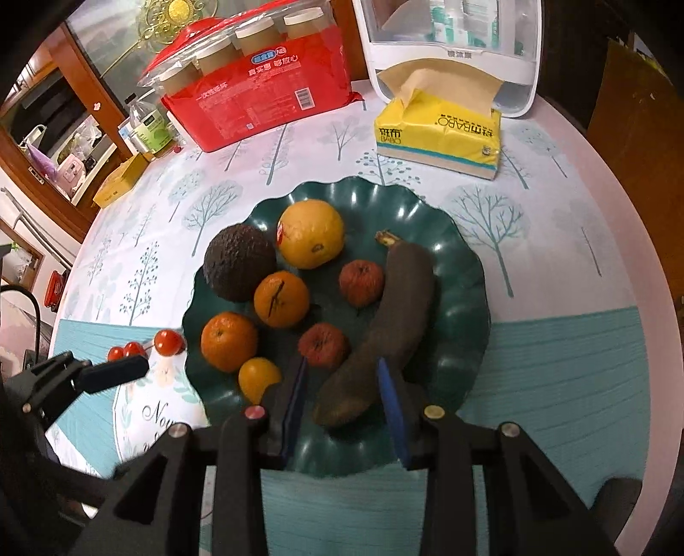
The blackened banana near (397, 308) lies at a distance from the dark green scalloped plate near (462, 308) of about 4.4 cm.
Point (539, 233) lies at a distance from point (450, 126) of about 12.9 cm.
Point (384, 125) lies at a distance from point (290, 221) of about 14.9 cm.
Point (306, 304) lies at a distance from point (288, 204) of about 10.8 cm.
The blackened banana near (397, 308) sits 15.4 cm from the camera.
